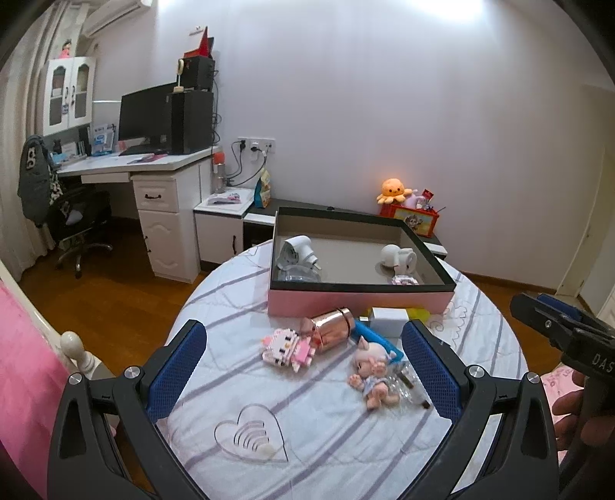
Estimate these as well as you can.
| the copper canister near (331, 327) z-depth | 25 cm |
| depth of the surface at (122, 139) | 120 cm |
| depth at the small doll near (371, 369) | 22 cm |
| the surface at (100, 233)/the surface at (325, 395) farther from lens | the surface at (100, 233) |
| the surface at (291, 401) z distance from camera | 20 cm |
| the surface at (135, 145) observed depth | 131 cm |
| farthest of the surface at (442, 219) and the surface at (341, 385) | the surface at (442, 219) |
| distance from the copper canister near (331, 327) to the small doll near (371, 369) | 7 cm |
